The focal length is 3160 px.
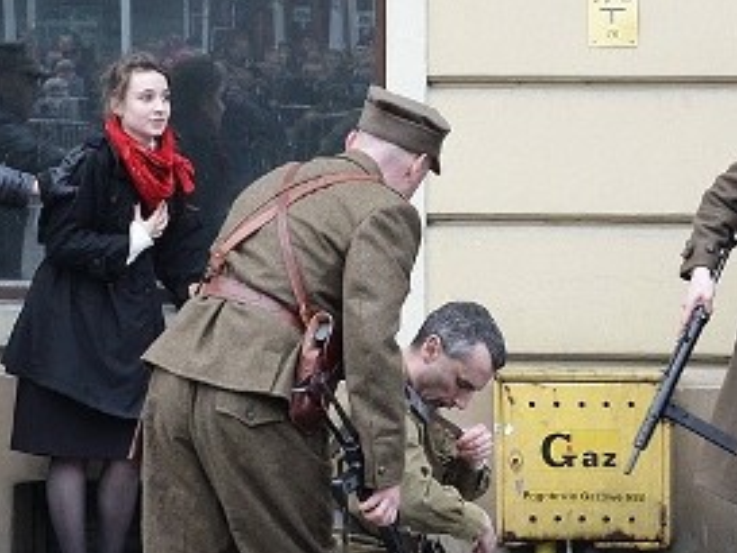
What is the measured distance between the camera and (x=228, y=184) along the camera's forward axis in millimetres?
10356

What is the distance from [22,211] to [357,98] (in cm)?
117

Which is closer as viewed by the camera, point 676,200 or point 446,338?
point 446,338

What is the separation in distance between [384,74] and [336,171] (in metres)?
3.04

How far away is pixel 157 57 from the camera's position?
34.1ft

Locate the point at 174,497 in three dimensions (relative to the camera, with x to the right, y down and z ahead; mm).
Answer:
(-431, 491, 7013)

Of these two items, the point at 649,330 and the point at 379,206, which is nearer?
the point at 379,206

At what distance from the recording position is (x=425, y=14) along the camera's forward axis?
9.89 metres

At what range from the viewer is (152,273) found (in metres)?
9.84

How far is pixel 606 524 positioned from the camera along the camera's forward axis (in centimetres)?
972

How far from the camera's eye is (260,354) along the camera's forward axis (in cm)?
686

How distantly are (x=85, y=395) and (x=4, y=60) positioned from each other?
137 cm

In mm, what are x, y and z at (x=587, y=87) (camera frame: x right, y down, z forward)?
(678, -585, 9811)

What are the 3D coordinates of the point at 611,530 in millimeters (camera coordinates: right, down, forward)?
(750, 783, 9721)

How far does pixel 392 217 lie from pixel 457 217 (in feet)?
9.98

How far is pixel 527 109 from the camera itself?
388 inches

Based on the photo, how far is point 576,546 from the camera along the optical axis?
389 inches

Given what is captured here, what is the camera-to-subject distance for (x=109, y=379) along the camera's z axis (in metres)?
9.73

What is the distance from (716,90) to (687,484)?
123cm

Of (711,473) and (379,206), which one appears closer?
(379,206)

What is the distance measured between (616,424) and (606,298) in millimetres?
417
